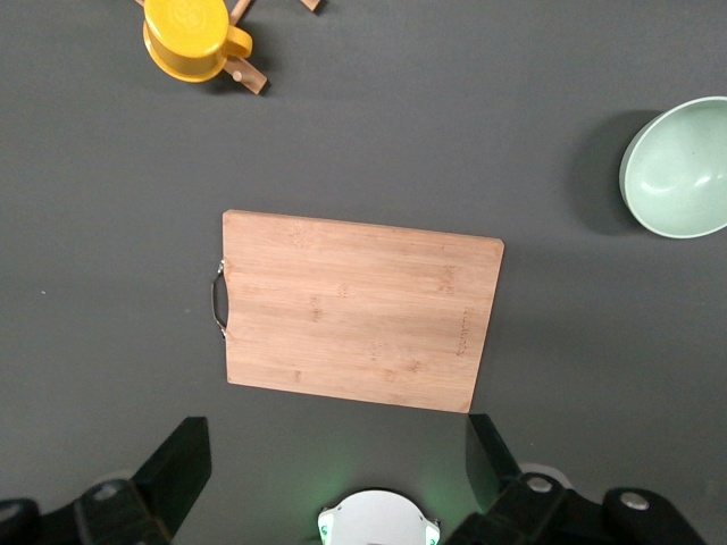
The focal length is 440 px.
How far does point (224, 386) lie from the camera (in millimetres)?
613

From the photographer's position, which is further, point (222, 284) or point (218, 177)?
point (222, 284)

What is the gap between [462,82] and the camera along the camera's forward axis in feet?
1.510

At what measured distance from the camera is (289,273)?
53.7 centimetres

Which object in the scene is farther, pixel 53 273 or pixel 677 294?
pixel 53 273

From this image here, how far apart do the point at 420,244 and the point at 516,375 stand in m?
0.220

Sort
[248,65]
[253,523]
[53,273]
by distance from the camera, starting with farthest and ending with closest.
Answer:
[253,523] → [53,273] → [248,65]

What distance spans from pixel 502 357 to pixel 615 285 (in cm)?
15.9

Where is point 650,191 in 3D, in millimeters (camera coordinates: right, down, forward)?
(305, -93, 470)

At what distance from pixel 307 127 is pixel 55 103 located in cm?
29.3

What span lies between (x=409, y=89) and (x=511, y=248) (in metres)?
0.213

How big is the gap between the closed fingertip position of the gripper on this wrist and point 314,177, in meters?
0.388

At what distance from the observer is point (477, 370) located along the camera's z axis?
22.39 inches

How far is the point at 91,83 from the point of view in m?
0.488

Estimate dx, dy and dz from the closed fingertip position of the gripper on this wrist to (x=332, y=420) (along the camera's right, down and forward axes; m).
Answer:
(-0.038, 0.139, 0.454)

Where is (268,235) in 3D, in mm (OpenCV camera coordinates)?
(-117, -50, 523)

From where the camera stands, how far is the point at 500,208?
501 mm

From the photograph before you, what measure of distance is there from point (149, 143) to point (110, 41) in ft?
0.358

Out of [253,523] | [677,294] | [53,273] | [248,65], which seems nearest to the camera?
[248,65]

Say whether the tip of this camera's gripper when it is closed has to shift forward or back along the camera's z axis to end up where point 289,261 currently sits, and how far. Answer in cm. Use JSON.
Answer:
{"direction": "forward", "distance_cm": 36.8}

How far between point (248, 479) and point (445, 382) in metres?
0.345

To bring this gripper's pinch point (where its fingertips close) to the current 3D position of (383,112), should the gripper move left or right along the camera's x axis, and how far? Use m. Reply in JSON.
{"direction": "right", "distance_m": 0.028}

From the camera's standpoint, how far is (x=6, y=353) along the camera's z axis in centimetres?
62.2

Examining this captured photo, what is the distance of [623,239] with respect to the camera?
50.2 cm

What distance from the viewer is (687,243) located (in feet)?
1.637

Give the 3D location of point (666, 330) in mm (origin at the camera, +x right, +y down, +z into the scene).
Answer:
(368, 66, 536)

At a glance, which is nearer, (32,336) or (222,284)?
(222,284)
